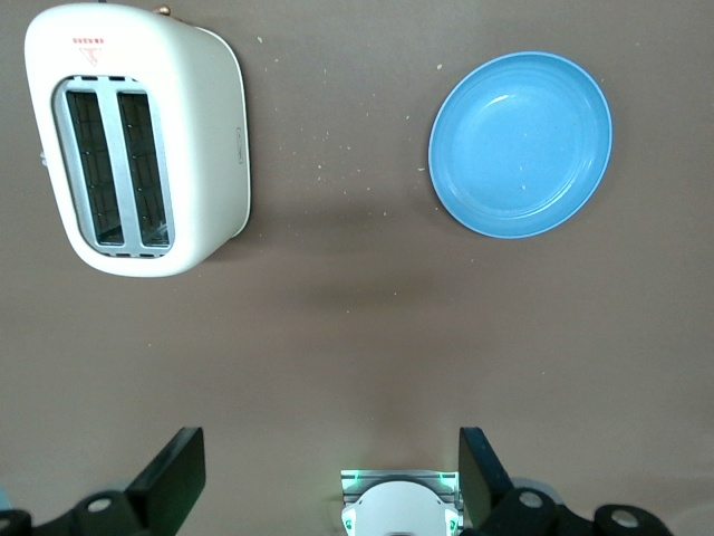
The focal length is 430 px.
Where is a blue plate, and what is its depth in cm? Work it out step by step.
Pixel: (521, 142)
Endpoints: (477, 231), (563, 59)
Span in the image = sqrt((563 - 477)^2 + (231 - 59)^2) = 192 px
Actual span: about 19.8 cm
Distance from the camera = focal length * actual span / span in the image = 430 * 19.8 / 192 = 44.3 cm
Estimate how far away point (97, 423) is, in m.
0.67
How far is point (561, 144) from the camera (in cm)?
48.4
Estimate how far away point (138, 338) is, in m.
0.61
